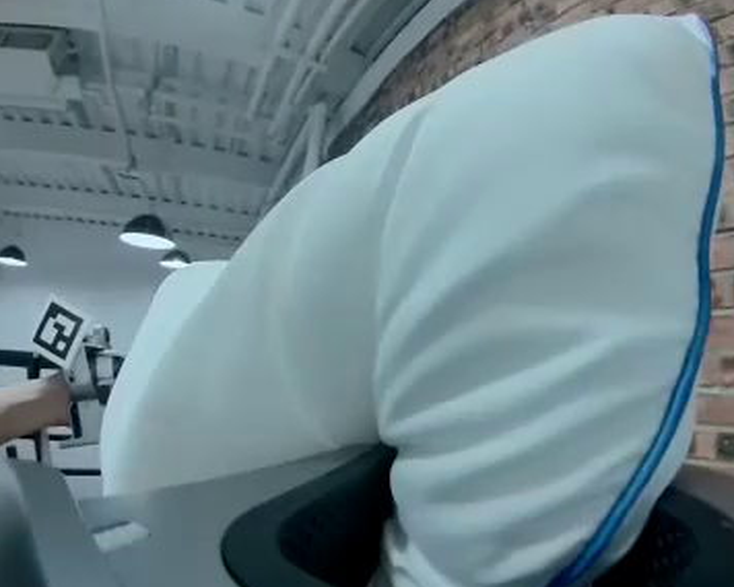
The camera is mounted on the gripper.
closest to cam between the point at (287, 159) and the point at (223, 163)?
Answer:
point at (287, 159)
Seen from the camera, which is farther off, the point at (355, 71) or the point at (252, 217)?
Answer:
point at (252, 217)
does the point at (442, 40) sit further than 5.8 feet away from the lens
Yes or no?
Answer:
no
I want to know how far the point at (448, 52) is from the camera. Answer in feet.
Answer:
3.2
Quick one: depth of the point at (357, 110)? Answer in feet.
Answer:
5.8
